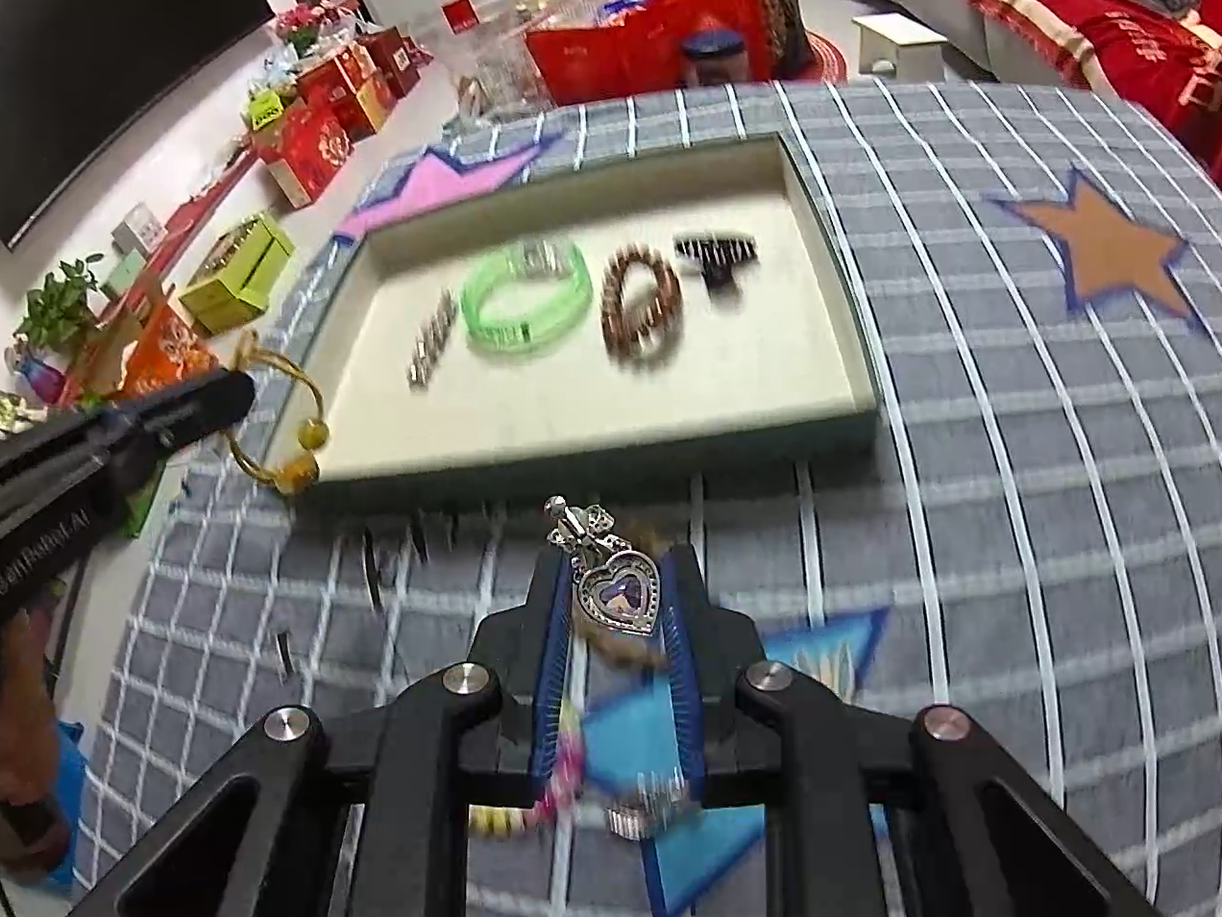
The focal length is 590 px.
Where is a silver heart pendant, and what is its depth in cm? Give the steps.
Location: (619, 592)
Endpoints: (612, 630), (625, 551)
Size in the image = sqrt((625 - 612)**2 + (630 - 551)**2) = 80 px
Actual size ~ 1.8 cm
Depth = focal length * actual size / size in the image = 590 * 1.8 / 80 = 13.3 cm
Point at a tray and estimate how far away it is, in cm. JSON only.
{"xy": [763, 375], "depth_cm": 25.6}
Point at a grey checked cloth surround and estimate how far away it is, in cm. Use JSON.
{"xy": [1115, 518], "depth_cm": 16.9}
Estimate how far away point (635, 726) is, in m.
0.185
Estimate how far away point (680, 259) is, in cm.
31.3
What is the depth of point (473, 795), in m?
0.067
